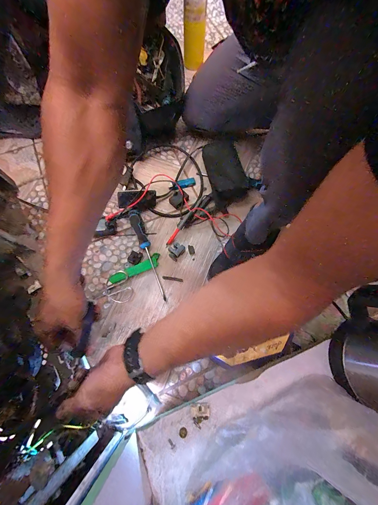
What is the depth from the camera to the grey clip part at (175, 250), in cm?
58.5
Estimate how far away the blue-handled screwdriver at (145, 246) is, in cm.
57.6
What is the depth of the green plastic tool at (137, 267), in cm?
56.8
